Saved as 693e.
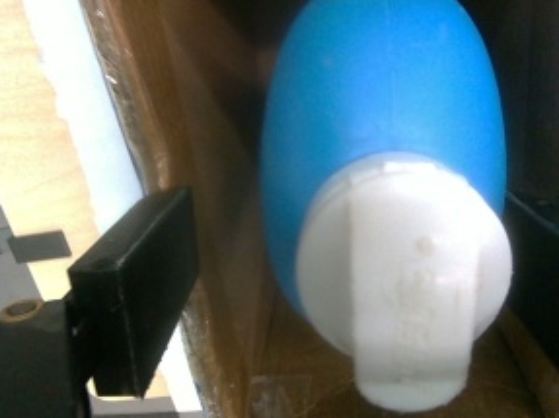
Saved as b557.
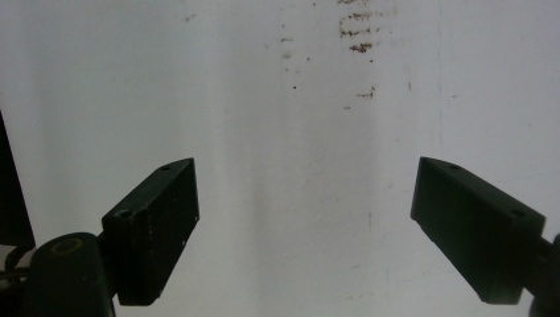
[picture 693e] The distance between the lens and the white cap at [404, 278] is fifty-seven millimetres.
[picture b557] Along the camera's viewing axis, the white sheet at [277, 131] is two hundred two millimetres out.
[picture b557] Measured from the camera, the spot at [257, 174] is two hundred four millimetres away.
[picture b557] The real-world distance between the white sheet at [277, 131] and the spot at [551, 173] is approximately two hundred thirty-nine millimetres.
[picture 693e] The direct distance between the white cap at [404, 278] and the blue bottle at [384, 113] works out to twenty-nine millimetres.
